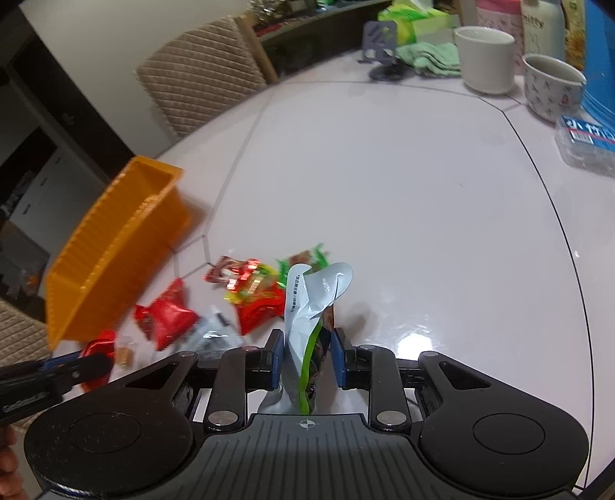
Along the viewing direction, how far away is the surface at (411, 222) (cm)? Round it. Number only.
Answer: 23
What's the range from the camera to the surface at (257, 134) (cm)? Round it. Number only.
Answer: 41
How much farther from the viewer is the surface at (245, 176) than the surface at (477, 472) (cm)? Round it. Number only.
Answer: 32
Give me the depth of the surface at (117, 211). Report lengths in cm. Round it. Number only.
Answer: 40
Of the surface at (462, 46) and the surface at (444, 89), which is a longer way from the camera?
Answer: surface at (444, 89)
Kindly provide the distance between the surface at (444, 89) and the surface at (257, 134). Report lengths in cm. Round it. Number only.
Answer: 29
